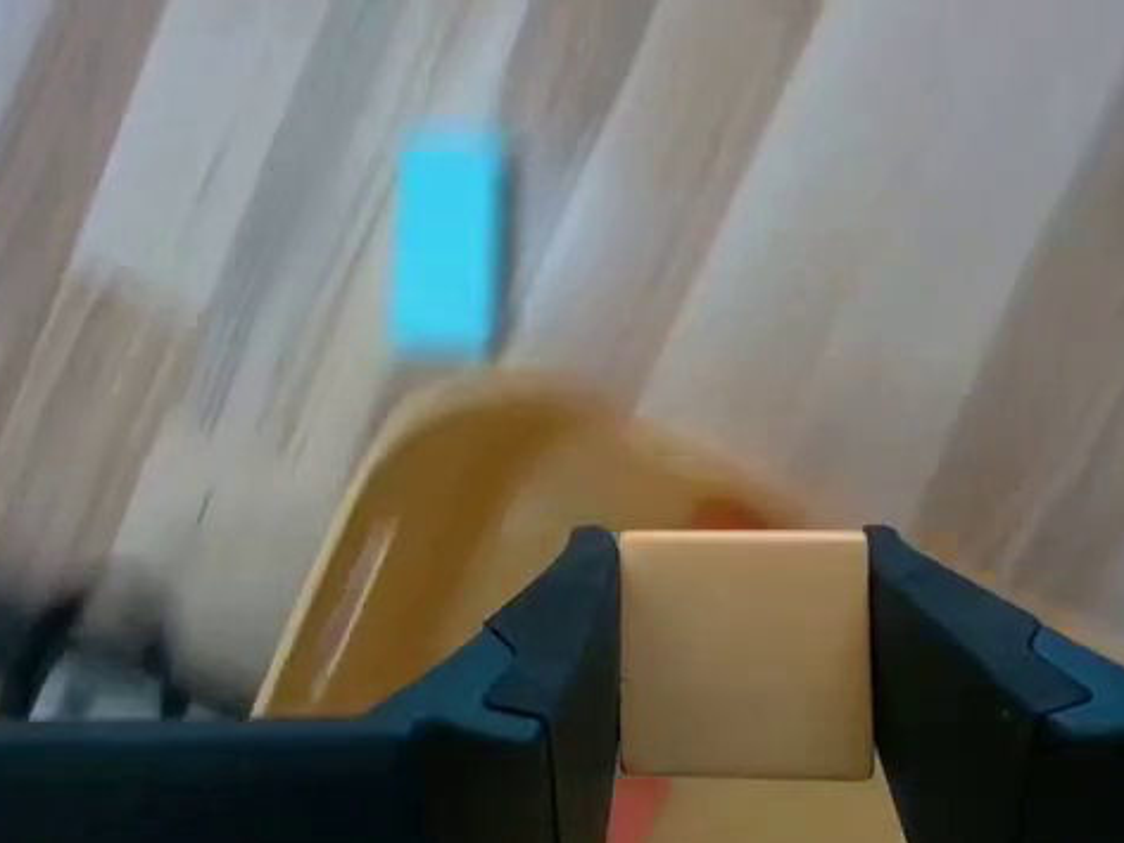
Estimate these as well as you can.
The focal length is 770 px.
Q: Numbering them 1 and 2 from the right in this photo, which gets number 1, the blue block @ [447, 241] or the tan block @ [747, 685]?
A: The tan block.
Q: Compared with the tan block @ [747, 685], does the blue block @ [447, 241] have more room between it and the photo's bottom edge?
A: Yes.
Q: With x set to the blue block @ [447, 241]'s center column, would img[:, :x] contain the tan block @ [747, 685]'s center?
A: No.
